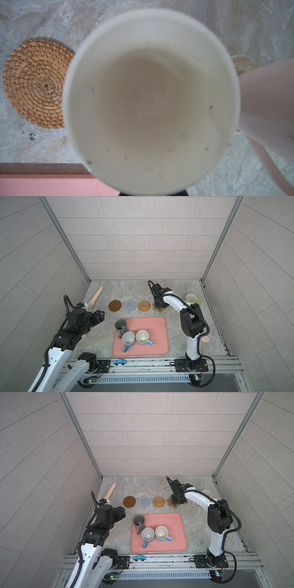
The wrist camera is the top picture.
- Q: fingertip offset to the pink mug at (275, 110) in gripper frame, in centimeters? Answer in JSON. Positive means right and down and forward.
- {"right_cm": 8.6, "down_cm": -4.9, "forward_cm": 0.6}
